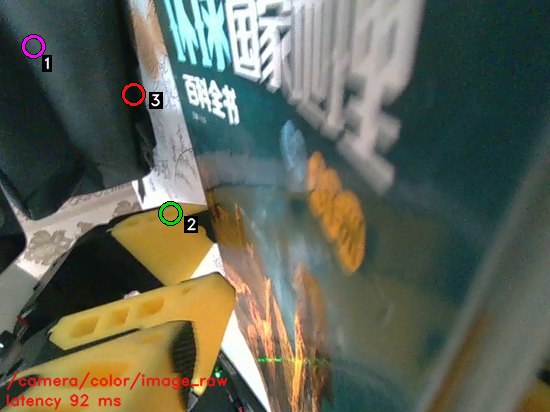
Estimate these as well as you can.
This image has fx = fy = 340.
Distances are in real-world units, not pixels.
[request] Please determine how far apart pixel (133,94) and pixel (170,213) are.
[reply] 10.1cm
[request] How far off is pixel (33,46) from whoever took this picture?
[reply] 17.6cm
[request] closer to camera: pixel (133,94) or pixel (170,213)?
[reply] Pixel (170,213)
